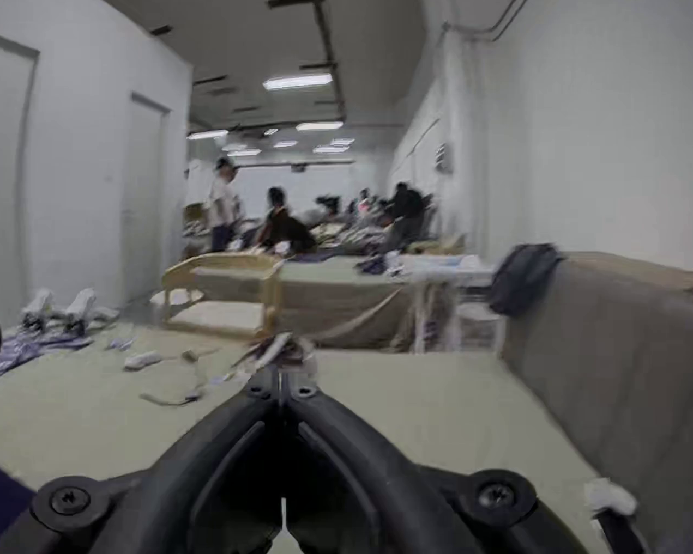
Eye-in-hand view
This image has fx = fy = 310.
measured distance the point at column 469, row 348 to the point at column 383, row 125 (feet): 22.3
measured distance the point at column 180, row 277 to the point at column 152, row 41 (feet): 10.4
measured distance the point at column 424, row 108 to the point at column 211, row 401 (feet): 18.4
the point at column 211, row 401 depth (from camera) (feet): 2.4
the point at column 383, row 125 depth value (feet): 23.1
